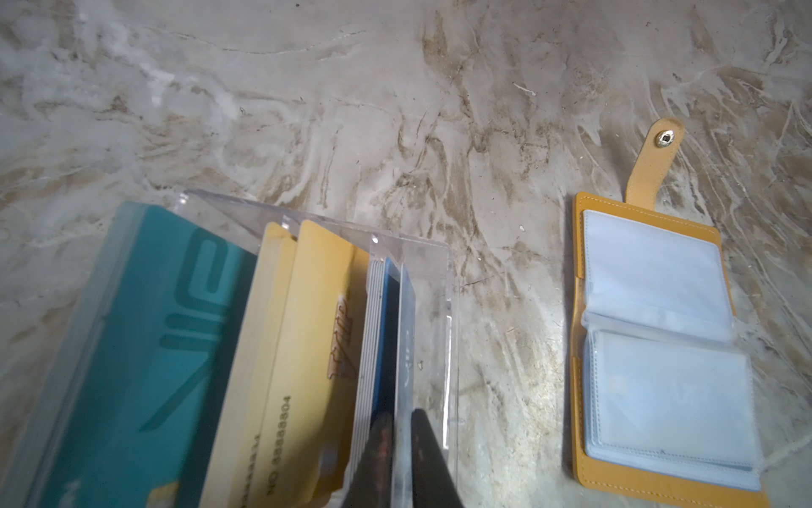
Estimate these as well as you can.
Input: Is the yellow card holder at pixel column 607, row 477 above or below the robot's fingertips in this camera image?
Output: Below.
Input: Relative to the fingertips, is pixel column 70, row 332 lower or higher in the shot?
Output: Higher.
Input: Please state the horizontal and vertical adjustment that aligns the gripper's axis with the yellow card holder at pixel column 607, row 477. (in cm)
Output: 10.3 cm right, then 6.2 cm down.
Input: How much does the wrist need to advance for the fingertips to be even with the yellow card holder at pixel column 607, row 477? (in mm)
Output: 20 mm.
